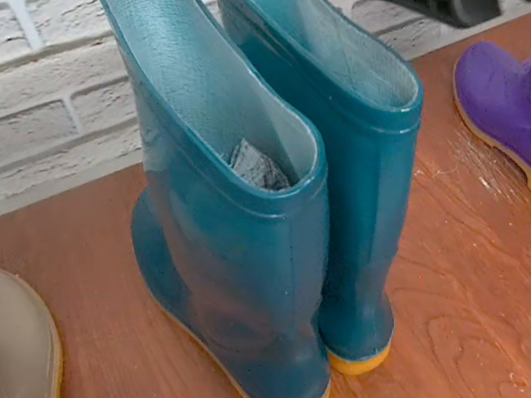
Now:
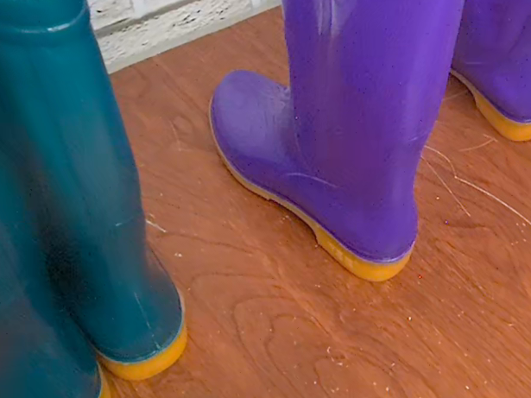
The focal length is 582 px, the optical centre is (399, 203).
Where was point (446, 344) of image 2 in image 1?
out of view
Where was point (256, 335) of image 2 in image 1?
[447, 351]
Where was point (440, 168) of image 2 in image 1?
out of view
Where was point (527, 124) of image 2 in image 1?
out of view
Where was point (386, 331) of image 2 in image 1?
out of view
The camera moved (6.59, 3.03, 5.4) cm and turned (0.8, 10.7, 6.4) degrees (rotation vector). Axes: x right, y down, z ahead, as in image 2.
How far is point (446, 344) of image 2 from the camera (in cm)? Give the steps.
Same point in image 1: out of view, so can't triangulate
Estimated depth ≈ 42.0 cm
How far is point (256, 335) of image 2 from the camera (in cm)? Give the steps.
Same point in image 1: (447, 351)
Lens distortion: small, but non-square pixels can throw off triangulation
Estimated depth ≈ 41.2 cm
